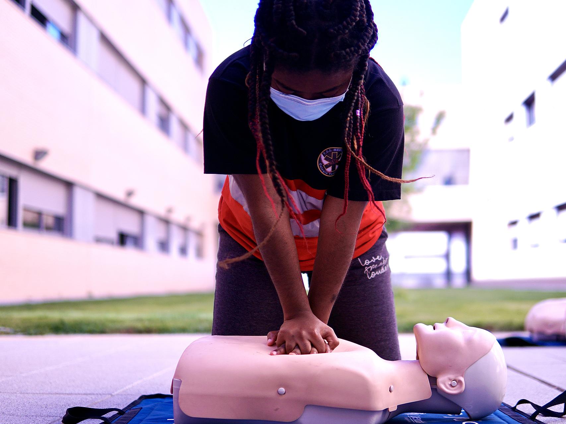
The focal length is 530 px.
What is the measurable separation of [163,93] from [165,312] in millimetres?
8444

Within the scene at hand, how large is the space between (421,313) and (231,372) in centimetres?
509

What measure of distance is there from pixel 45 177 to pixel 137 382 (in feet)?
21.0

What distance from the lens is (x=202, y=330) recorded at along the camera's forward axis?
175 inches

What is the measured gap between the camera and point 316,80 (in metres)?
1.25

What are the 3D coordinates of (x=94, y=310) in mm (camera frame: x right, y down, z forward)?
(-2263, 1180, 6376)

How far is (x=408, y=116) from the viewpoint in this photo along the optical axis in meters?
9.24

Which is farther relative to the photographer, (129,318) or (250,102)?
(129,318)

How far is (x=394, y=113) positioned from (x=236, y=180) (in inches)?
20.3

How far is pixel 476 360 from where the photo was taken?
1.46m

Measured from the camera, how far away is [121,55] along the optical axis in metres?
10.7

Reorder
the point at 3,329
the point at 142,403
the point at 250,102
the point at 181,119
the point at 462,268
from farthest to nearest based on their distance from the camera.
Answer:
the point at 462,268, the point at 181,119, the point at 3,329, the point at 142,403, the point at 250,102

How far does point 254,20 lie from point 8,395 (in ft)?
5.25

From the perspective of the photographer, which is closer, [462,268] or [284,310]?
[284,310]

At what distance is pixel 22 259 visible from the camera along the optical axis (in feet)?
23.3

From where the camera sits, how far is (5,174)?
270 inches

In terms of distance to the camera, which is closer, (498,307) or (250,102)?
(250,102)

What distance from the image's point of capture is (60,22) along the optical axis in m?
8.24

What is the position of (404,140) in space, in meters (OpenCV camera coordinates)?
(0.39, -0.23, 1.66)

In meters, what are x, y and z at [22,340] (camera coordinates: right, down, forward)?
(-1.83, 0.91, 3.76)

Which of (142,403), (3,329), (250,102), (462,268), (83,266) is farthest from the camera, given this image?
(462,268)

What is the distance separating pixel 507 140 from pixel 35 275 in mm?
10647

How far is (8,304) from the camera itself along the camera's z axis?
6.59 metres
